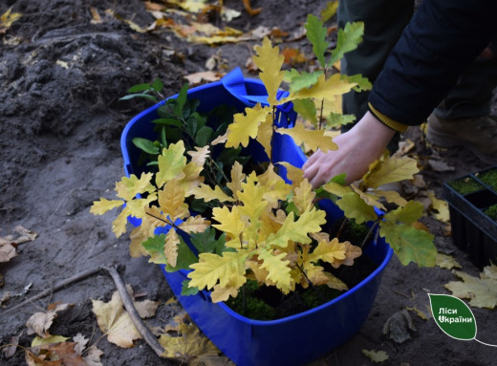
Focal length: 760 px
Question: What's the depth of the yellow oak leaf at pixel (323, 89) in this frame? Answer in meters.
Answer: 1.01

Question: Measure longest side of the yellow oak leaf at pixel (323, 89). Answer in meters.
Answer: 0.10

Question: Depth estimate for the blue tub handle at pixel (252, 99), please. Answer in meters.
Answer: 1.31

